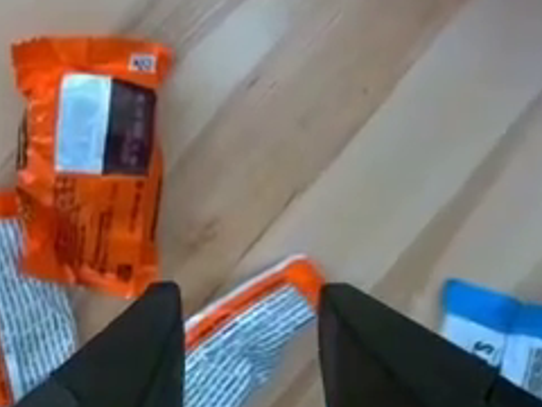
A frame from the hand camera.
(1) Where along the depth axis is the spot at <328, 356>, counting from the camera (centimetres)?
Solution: 10.2 centimetres
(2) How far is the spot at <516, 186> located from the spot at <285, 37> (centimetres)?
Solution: 10.3 centimetres
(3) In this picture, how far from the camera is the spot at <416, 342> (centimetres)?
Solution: 8.7 centimetres
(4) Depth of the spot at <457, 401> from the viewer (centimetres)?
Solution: 7.2 centimetres
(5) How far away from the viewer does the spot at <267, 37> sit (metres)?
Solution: 0.243 metres
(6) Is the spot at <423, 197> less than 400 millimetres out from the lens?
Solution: yes
